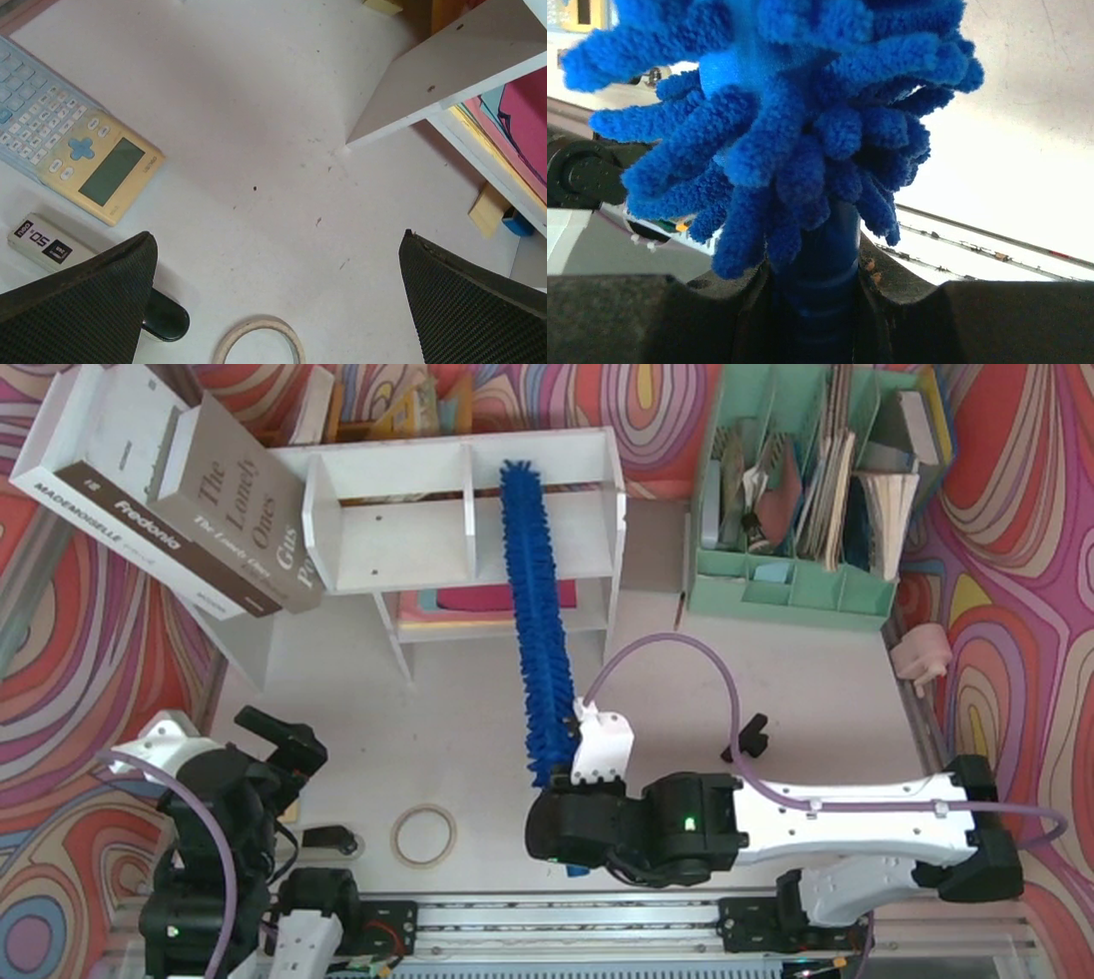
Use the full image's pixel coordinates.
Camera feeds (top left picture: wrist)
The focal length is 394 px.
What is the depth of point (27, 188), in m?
0.311
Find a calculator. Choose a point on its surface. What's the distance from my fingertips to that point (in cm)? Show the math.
Where the fingertips would meet: at (277, 241), depth ≈ 14.9 cm
Calculator: at (63, 140), depth ≈ 31.6 cm
Forward = object depth - fingertip depth = 31.6 - 14.9 = 16.7 cm
Right of the fingertips ≈ -17.6 cm
Down from the fingertips ≈ -6.2 cm
Total distance = √(forward² + right² + down²) = √(16.7² + (-17.6)² + (-6.2)²) = 25.0 cm
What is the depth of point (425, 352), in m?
0.125
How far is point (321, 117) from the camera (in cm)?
45.5
